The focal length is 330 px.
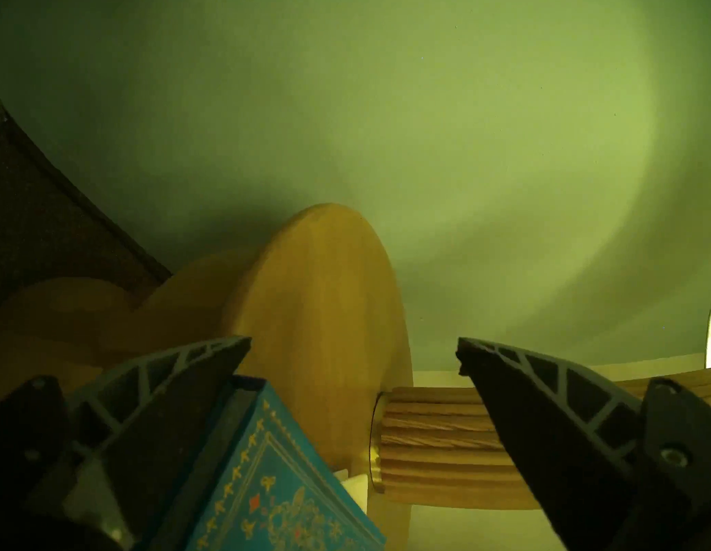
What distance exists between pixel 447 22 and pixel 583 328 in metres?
0.803

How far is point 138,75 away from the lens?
1.302ft

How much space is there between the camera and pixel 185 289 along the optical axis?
23.1 centimetres

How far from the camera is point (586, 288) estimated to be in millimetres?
662

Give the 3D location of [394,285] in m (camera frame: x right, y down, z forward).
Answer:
(0.058, 0.016, 0.487)

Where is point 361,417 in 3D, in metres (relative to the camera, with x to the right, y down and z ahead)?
(0.006, 0.132, 0.307)

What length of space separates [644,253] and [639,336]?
41.7 centimetres

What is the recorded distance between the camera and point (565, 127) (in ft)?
1.263

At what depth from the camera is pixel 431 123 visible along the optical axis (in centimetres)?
41.3

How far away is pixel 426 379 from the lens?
3.910ft

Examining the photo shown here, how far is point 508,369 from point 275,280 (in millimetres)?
141

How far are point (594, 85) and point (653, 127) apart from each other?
11.4cm

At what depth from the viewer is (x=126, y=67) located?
0.387 meters

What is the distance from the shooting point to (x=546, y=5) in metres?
0.275

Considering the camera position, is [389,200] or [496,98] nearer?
[496,98]

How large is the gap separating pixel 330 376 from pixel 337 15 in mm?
362

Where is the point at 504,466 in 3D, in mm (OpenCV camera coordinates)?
(129, 167, 275)

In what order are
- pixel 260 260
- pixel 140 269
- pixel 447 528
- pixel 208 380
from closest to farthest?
pixel 208 380 → pixel 260 260 → pixel 140 269 → pixel 447 528

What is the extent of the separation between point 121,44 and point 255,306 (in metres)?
0.449

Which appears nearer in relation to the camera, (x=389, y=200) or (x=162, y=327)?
(x=162, y=327)

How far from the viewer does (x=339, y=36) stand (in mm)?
338

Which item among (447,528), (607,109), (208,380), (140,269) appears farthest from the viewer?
(447,528)

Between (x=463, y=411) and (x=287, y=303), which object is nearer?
(x=287, y=303)
